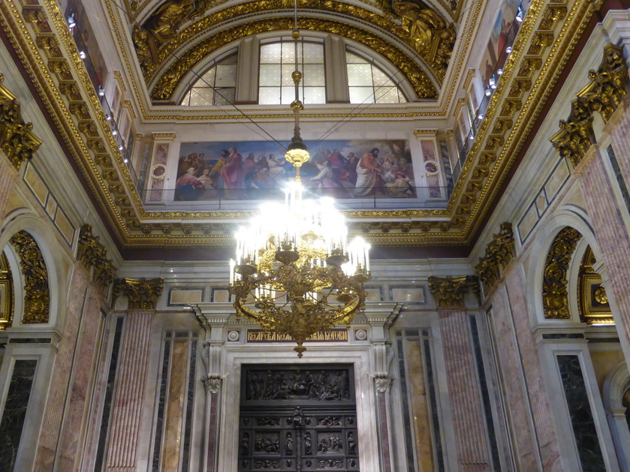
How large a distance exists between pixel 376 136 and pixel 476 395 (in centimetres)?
496

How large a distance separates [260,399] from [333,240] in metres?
4.30

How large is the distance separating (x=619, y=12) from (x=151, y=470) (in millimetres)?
7898

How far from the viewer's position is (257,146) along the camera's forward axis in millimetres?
11167

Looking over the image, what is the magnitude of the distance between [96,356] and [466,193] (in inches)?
235

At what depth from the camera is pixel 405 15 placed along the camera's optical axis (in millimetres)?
11994

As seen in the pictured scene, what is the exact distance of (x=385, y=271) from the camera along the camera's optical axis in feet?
32.9

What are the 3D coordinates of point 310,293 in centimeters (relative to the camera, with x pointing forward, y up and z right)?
(603, -57, -5)

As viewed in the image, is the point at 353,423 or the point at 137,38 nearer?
the point at 353,423

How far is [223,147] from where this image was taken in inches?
438

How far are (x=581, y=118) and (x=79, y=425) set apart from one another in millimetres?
7198

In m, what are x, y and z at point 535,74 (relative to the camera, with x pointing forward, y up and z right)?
(6.97, 1.81, 2.47)

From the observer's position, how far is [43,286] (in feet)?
25.0

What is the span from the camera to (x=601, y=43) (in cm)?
587

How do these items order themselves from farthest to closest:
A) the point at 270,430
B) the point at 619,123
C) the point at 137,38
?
the point at 137,38, the point at 270,430, the point at 619,123

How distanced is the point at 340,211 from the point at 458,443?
153 inches

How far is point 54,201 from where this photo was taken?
298 inches

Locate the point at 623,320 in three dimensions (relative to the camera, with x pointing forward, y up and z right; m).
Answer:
(5.45, -0.75, 2.73)

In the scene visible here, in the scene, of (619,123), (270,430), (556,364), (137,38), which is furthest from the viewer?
(137,38)

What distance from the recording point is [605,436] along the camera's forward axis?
23.1 ft

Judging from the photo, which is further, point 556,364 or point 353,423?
point 353,423

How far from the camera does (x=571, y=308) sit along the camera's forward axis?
7758 millimetres

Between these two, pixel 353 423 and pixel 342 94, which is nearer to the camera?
pixel 353 423
